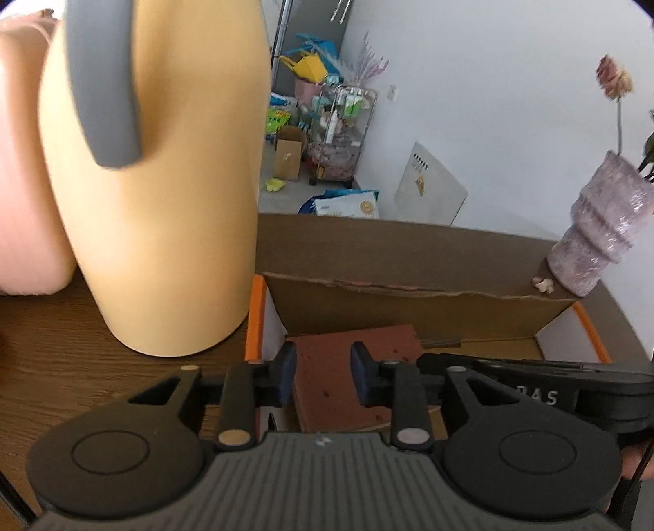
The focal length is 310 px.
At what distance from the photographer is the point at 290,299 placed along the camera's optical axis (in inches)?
7.82

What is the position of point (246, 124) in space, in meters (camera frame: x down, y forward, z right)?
(-0.074, 0.136, -0.039)

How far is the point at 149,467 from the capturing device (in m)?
0.044

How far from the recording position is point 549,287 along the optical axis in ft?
1.232

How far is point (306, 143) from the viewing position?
1867 mm

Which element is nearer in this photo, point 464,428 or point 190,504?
point 190,504

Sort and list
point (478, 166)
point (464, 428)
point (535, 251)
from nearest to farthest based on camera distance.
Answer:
point (464, 428), point (535, 251), point (478, 166)

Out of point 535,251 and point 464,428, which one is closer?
point 464,428

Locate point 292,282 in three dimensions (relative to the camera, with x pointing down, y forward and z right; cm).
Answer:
(0.5, 18.9, -2.0)

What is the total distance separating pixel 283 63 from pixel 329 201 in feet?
5.540

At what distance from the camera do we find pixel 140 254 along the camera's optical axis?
136 millimetres

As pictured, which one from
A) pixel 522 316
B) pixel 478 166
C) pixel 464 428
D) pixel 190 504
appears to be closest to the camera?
pixel 190 504

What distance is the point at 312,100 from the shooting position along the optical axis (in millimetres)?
1876

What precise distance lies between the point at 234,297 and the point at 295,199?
160.2 cm

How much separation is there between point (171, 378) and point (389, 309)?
0.163m

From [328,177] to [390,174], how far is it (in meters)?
0.556

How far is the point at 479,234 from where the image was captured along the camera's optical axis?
1.399 ft

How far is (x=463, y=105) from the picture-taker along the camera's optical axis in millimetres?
926

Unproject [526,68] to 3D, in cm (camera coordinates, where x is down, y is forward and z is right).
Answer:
(-62.5, 61.6, 61.1)

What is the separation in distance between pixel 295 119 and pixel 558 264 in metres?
2.190

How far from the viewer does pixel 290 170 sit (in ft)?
5.935

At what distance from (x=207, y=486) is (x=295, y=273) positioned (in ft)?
0.809

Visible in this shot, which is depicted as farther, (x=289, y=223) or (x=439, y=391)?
(x=289, y=223)
